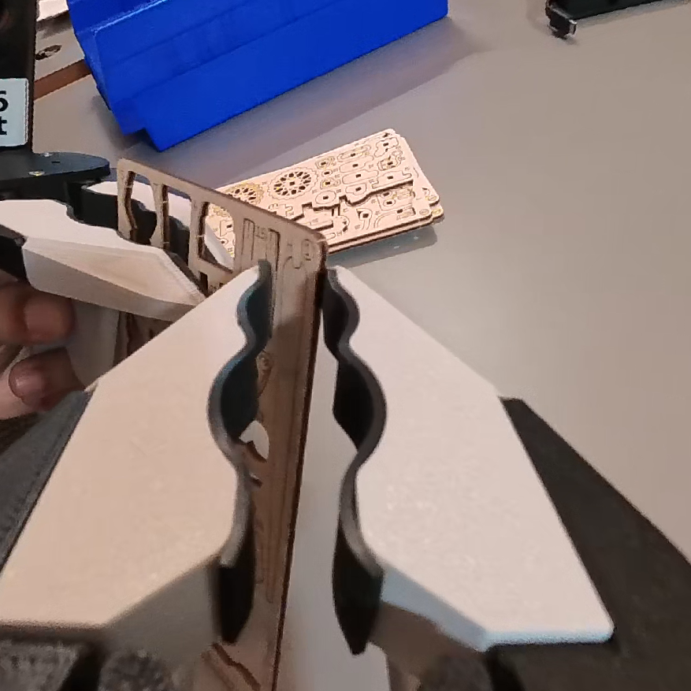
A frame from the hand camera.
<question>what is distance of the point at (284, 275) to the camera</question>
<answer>148 mm</answer>
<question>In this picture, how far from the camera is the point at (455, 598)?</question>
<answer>68 mm</answer>
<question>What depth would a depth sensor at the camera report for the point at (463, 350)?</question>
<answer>296 mm</answer>
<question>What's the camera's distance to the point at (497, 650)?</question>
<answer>65 mm</answer>
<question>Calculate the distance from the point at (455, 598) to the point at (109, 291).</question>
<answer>138 mm</answer>
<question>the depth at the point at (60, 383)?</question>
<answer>236 mm</answer>
